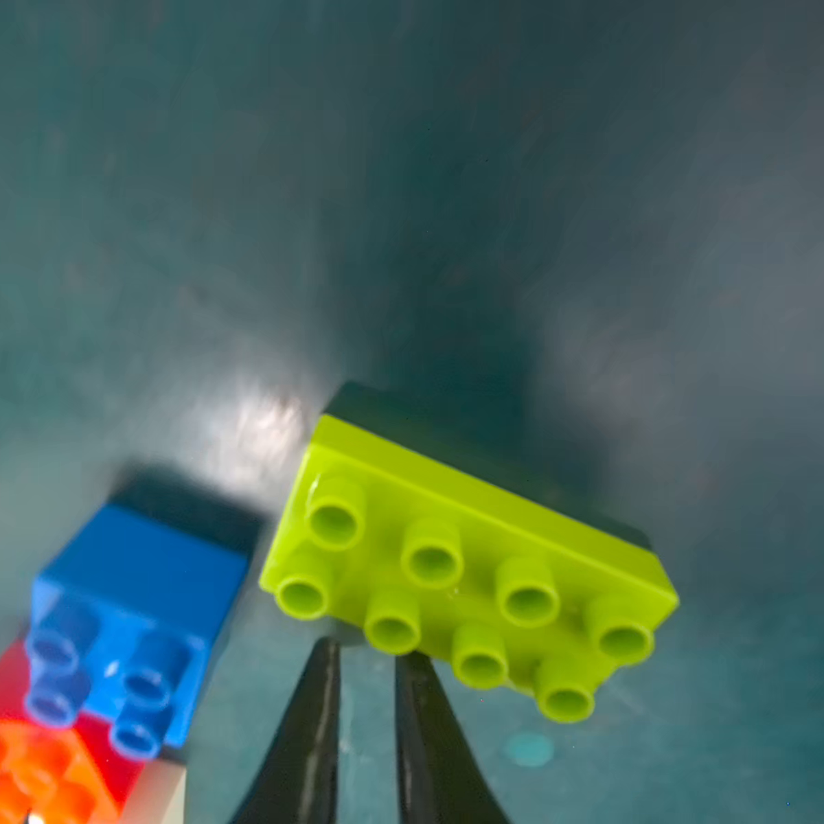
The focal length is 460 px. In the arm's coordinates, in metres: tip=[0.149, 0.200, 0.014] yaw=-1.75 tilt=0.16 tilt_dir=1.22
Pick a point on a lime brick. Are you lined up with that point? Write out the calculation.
Lime brick: at (467, 570)
Where the gripper would land: (357, 645)
Error right in the picture ≈ 0.019 m
Error up in the picture ≈ 0.034 m
Picture right, in the arm's axes = (cos(yaw), sin(yaw)) = (cos(-1.75), sin(-1.75)) = (-0.178, -0.984)
Picture up, in the arm's axes = (-sin(yaw), cos(yaw)) = (0.984, -0.178)
Move = error right × picture right + error up × picture up = 0.019 × (-0.178, -0.984) + 0.034 × (0.984, -0.178) = (0.030, -0.025) m
Target = tip + move = (0.149, 0.200) + (0.030, -0.025) = (0.179, 0.175) m
Distance to move = √(0.030² + (-0.025)²) = 0.039 m
Lined up (within 0.02 m)? 0.039 ≥ 0.02, so no
